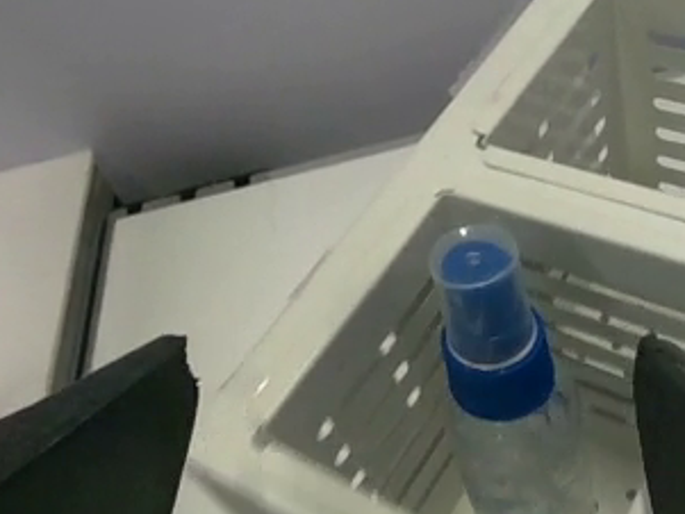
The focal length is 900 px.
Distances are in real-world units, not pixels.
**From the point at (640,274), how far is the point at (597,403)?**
Going straight from the point at (640,274) to the point at (597,403) covers 0.075 metres.

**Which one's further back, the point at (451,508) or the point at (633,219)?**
Of the pair the point at (451,508) and the point at (633,219), the one farther out is the point at (451,508).

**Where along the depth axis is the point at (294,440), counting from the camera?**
In camera coordinates, the point at (294,440) has a depth of 0.196 metres.

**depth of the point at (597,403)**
The point at (597,403) sits 0.256 metres from the camera.

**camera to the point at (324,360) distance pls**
The camera's distance to the point at (324,360) comes out to 0.198 metres.

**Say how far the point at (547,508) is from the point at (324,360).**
The 3D distance between the point at (547,508) and the point at (324,360) comes to 0.060 metres.

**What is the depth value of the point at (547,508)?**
The point at (547,508) appears at a camera distance of 0.197 metres.

